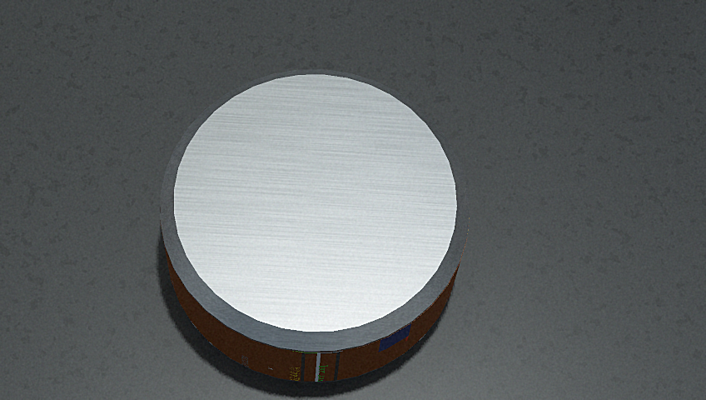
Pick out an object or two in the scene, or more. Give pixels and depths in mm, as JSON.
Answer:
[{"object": "can", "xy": [314, 224], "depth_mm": 390}]

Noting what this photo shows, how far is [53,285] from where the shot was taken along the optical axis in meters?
0.42

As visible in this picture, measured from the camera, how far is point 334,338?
14.88 inches

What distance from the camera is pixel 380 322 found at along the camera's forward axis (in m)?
0.38

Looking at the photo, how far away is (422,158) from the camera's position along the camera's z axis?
1.311ft

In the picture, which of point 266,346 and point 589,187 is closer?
point 266,346

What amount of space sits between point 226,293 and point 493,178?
0.327 feet

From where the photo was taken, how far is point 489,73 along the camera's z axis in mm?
452

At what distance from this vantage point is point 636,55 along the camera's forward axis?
0.46 meters

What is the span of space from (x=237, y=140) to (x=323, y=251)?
0.133ft

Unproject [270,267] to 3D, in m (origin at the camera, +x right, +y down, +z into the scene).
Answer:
(-0.022, 0.018, 0.384)

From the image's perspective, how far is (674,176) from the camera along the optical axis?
44.0 centimetres

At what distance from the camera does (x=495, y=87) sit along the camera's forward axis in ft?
1.48

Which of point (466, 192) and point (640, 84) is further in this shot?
point (640, 84)

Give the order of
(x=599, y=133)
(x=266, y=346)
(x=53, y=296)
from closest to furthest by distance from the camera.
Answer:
1. (x=266, y=346)
2. (x=53, y=296)
3. (x=599, y=133)

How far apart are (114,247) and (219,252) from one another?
1.97 inches

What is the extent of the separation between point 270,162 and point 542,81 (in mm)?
102

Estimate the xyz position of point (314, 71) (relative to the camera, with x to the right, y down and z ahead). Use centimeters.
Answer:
(-1.1, -3.7, 41.2)
